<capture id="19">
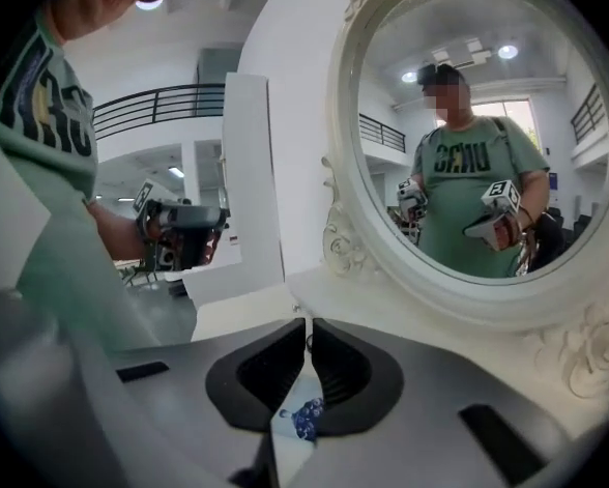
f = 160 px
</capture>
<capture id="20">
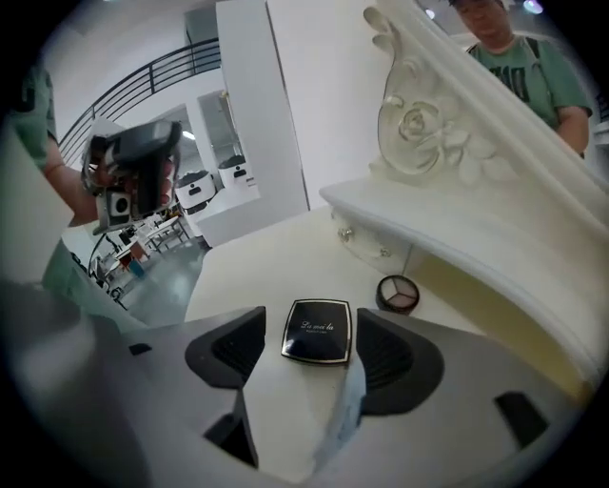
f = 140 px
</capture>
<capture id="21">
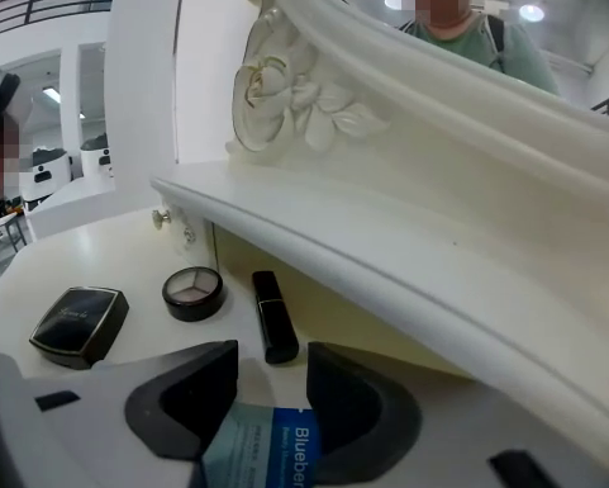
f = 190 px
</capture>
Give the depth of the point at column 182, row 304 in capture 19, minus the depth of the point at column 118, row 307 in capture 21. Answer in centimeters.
167.3 cm.
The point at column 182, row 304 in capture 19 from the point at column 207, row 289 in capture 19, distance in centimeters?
158.4 cm.
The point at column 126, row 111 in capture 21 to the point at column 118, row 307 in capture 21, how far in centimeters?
74.2 cm.
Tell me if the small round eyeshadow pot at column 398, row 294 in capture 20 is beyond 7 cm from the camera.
Yes.
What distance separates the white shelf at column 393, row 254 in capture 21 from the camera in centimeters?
6.2 cm.
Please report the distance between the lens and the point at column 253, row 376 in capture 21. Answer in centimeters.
9.6 cm.
